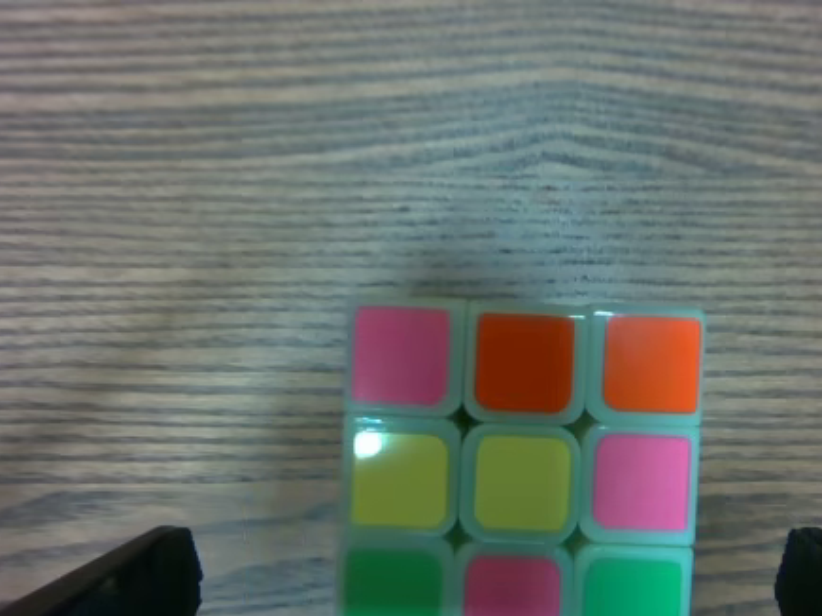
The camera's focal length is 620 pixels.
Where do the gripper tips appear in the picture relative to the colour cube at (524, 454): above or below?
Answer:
below
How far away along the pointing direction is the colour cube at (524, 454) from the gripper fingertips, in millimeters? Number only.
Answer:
6
